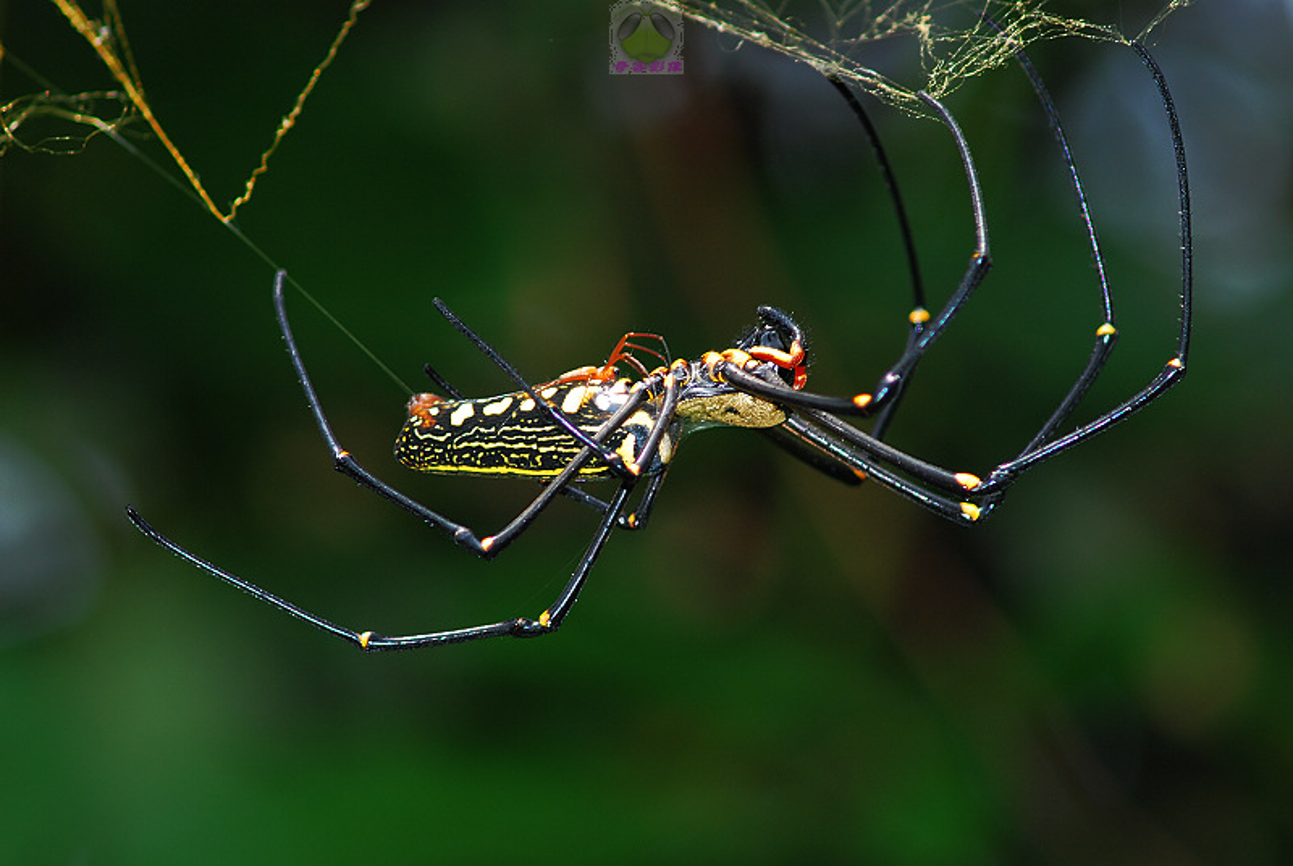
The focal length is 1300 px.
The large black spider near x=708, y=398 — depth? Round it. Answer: about 18 centimeters
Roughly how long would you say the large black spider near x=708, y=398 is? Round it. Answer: about 14 centimeters
